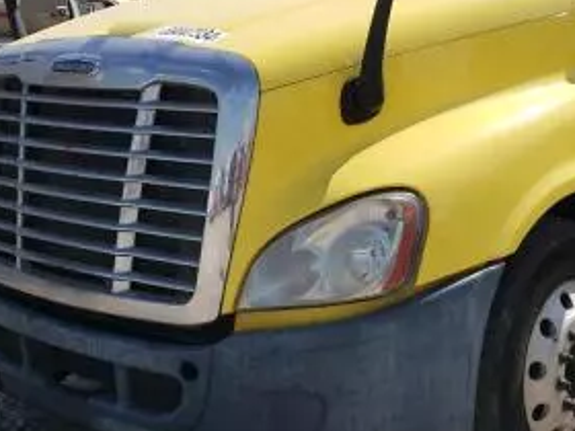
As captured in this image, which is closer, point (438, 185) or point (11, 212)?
point (438, 185)

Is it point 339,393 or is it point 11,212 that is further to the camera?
point 11,212

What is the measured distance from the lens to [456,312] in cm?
335

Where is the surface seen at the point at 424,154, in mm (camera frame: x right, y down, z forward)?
(414, -182, 3357)

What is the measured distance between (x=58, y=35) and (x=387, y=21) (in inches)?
51.2

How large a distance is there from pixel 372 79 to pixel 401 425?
1037mm

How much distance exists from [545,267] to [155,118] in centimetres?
138

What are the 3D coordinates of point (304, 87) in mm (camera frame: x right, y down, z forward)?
(52, -387, 3353)

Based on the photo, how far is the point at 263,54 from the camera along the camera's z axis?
3344mm

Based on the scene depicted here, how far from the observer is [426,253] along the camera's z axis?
326cm

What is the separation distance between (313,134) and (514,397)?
109 cm

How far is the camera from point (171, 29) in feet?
11.9

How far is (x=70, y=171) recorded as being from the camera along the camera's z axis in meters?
3.66

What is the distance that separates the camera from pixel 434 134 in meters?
3.46

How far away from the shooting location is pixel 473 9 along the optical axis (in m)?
3.69

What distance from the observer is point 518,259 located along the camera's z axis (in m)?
3.60

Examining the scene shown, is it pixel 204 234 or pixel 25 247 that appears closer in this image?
pixel 204 234

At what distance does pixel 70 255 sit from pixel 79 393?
0.44m

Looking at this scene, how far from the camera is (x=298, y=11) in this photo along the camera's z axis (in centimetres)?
369

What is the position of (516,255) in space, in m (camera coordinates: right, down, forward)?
(0.75, 0.13, 3.61)

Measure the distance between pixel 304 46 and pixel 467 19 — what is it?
62cm
